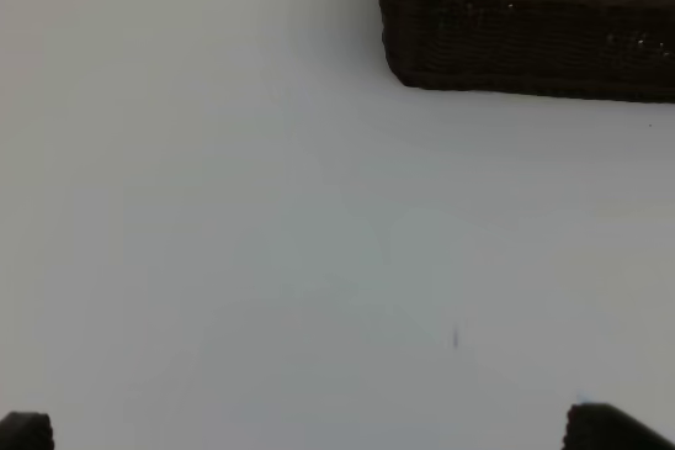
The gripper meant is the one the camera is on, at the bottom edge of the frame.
What's the move from fingertips to the dark basket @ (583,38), per gripper axis? Use a full sentence. -> The fingertips need to go 17.9 centimetres to the right, 1.4 centimetres up and 37.2 centimetres forward.
